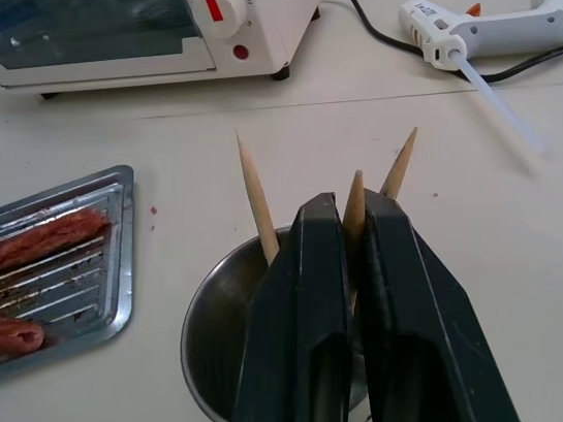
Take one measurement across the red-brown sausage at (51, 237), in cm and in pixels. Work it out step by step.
Real span ≈ 1.9 cm
Endpoints: (45, 222), (56, 249)
Apparent span = √((56 - 45)² + (249 - 222)²) = 29 px
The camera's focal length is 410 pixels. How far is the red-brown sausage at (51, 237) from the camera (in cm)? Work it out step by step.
Depth = focal length × real span / apparent span = 410 × 1.9 / 29 = 26.9 cm
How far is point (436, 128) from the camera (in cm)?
29.1
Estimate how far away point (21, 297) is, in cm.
25.4
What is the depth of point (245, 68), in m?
0.344
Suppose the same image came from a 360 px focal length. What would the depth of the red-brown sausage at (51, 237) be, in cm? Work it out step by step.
Depth = focal length × real span / apparent span = 360 × 1.9 / 29 = 23.6 cm
